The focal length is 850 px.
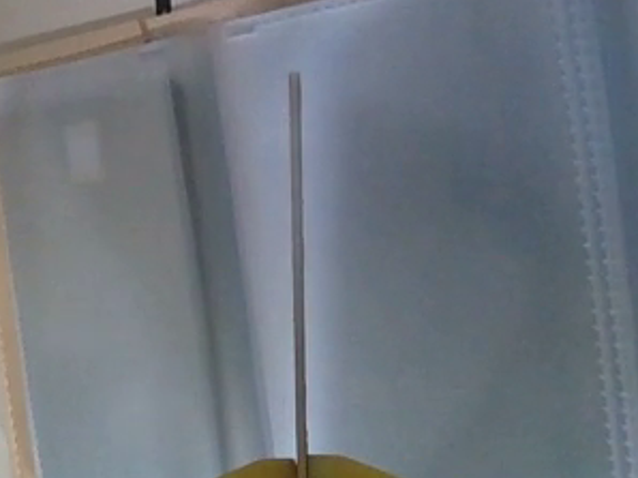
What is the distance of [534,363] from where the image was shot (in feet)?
0.375

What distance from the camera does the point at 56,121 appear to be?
0.164 metres

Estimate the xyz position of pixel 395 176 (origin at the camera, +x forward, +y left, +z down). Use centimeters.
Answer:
(12.2, -1.1, -0.9)

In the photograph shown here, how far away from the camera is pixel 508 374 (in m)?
0.117

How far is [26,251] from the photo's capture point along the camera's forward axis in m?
0.179

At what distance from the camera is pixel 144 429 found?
0.535 feet

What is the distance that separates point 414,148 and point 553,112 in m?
0.020

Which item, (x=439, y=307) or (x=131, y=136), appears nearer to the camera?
(x=439, y=307)

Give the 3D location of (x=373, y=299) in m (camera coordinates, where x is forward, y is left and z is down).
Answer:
(0.127, -0.008, 0.009)

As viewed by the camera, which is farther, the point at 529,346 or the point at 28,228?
the point at 28,228

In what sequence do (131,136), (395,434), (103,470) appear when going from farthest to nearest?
(103,470)
(131,136)
(395,434)

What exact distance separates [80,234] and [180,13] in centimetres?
4.8

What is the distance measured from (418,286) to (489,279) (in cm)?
1.1

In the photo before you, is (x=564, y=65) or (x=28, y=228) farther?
(x=28, y=228)

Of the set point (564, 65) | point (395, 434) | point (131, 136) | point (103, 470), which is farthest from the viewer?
point (103, 470)

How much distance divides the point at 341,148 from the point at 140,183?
45 millimetres

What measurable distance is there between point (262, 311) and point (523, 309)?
1.77 inches

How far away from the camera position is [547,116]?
0.108 meters

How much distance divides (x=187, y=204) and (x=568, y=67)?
6.9cm

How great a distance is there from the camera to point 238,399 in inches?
5.77

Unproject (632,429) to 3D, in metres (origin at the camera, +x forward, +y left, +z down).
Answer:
(0.109, -0.039, 0.024)

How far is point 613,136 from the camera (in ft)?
0.340

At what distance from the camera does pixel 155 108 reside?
147mm
